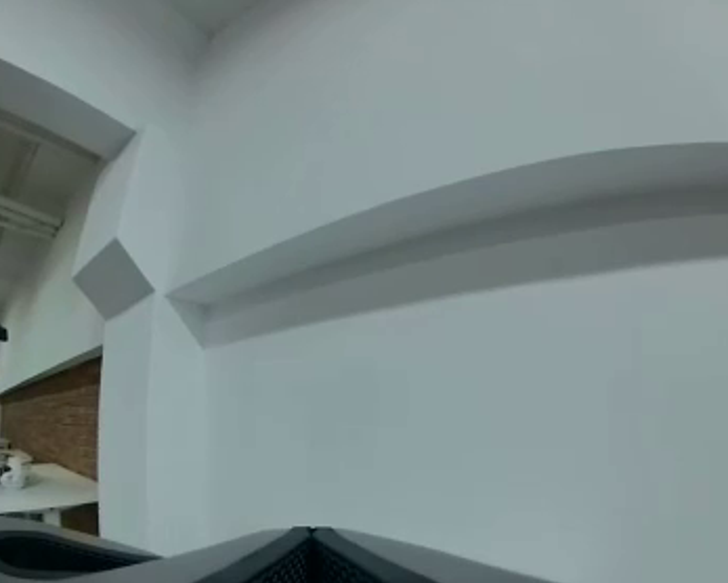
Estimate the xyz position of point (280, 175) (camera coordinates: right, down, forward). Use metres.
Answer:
(-0.184, -0.273, 0.722)

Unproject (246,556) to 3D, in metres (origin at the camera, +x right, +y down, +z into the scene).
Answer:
(-0.032, 0.074, 0.064)

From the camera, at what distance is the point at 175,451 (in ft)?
2.227

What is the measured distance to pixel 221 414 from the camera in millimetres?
763

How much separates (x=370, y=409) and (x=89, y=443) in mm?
1615

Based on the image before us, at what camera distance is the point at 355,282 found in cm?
71.5

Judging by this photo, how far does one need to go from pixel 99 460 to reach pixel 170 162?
41.38 inches

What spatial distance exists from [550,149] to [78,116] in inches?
54.18

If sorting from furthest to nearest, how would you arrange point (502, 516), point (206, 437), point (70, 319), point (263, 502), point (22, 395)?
point (22, 395) > point (70, 319) > point (206, 437) > point (263, 502) > point (502, 516)

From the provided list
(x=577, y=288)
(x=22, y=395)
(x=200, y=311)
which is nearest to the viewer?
(x=577, y=288)

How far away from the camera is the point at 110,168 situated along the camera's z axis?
0.988 meters

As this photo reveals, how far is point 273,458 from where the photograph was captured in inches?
25.74

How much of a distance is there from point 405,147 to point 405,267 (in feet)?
0.753

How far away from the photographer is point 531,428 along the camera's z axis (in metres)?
0.481

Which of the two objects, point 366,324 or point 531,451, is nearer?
point 531,451

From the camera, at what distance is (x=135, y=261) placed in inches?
30.11

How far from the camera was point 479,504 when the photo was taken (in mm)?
465

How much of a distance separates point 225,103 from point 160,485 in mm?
1207

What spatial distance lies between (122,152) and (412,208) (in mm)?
1087

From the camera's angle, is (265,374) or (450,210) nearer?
(450,210)

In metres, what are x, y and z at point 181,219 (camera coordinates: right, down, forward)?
(-0.533, -0.242, 0.876)

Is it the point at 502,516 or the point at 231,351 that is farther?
the point at 231,351

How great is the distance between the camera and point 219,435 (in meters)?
0.745
